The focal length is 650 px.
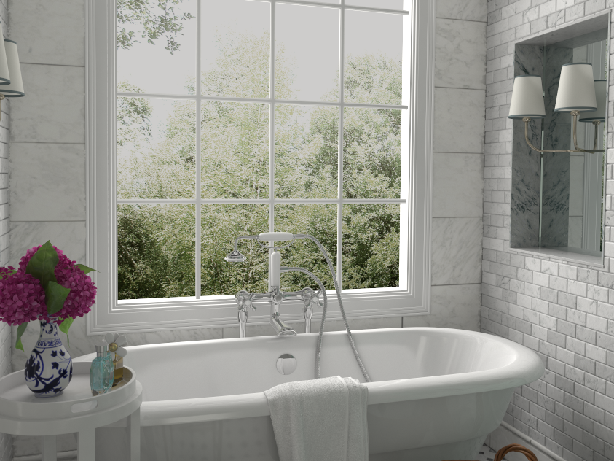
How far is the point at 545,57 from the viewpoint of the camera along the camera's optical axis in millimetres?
3415

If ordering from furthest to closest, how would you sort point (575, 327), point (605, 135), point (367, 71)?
point (367, 71) → point (575, 327) → point (605, 135)

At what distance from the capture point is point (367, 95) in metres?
8.84

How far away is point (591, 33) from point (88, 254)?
2.65m

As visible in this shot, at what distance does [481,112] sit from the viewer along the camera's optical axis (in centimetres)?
365

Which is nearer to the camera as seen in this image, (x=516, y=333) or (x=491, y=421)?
(x=491, y=421)

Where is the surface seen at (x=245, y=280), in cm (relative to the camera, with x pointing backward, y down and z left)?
(-857, 66, 82)

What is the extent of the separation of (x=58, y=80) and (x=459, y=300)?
7.93 ft

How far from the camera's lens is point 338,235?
3504 millimetres

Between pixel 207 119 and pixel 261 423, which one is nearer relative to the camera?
pixel 261 423

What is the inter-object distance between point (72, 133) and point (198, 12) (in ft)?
2.80

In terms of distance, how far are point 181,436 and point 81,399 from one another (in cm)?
54

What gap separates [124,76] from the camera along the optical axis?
793 cm

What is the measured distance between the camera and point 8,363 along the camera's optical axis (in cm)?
298

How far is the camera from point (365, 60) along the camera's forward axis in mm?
8791

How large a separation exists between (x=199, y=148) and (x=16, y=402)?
5.61ft

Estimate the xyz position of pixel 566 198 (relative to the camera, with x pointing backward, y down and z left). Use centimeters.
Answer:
(-328, -17, -133)

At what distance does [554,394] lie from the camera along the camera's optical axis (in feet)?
10.3

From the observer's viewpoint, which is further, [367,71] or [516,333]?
[367,71]

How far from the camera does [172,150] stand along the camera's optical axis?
8.16 metres

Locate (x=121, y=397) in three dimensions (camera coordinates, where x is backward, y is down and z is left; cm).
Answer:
(-193, 49, 54)

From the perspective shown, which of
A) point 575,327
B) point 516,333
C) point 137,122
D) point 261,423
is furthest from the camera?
point 137,122

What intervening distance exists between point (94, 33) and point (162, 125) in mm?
5142
